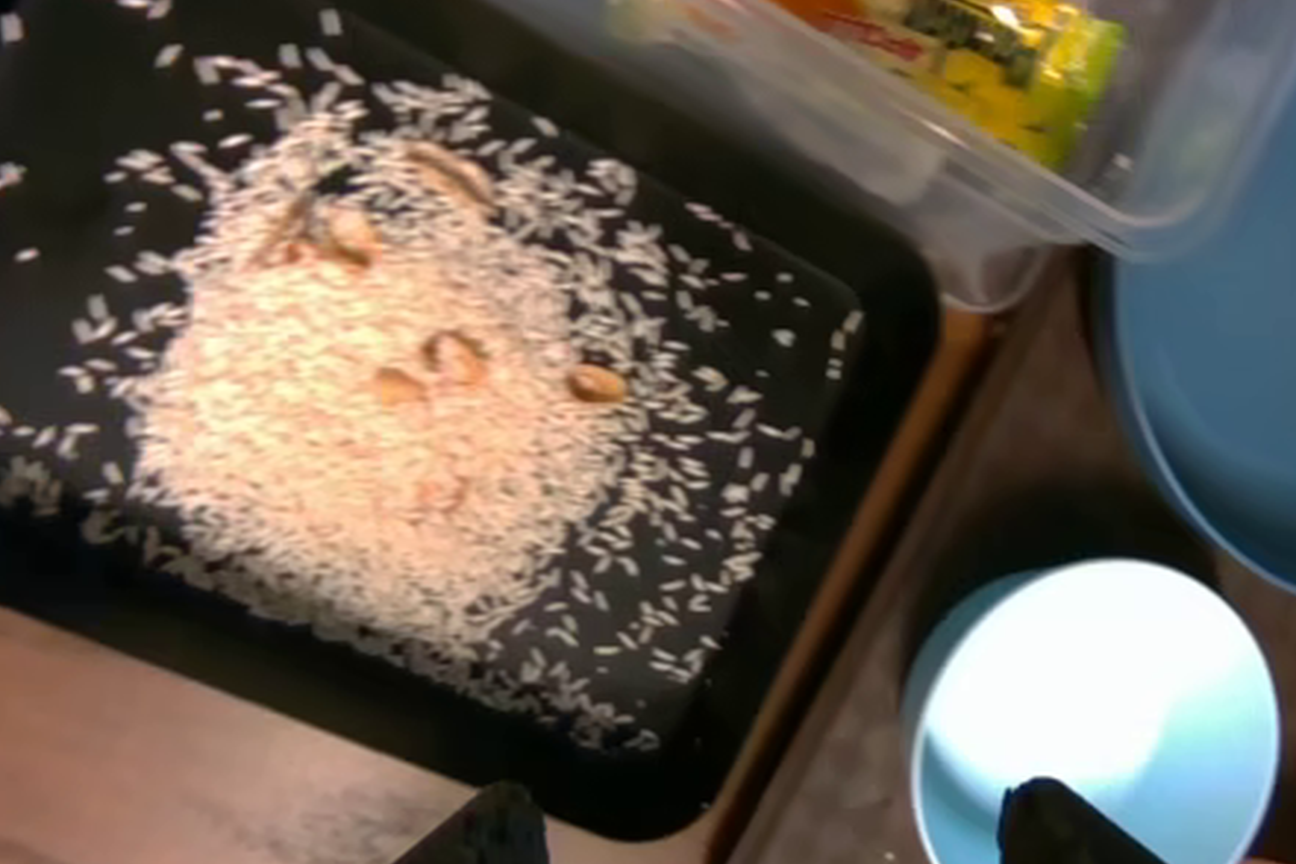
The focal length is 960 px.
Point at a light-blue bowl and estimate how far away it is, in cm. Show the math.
Pixel: (1088, 680)
Edges: (912, 775), (1274, 698)
Span in pixels = sqrt((1274 - 912)^2 + (775 - 698)^2) = 370 px
True span: about 11.6 cm
Depth = focal length * true span / span in pixels = 960 * 11.6 / 370 = 30.1 cm
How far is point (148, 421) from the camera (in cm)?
26.7
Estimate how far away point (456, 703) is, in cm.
29.0
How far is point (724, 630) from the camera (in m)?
0.31
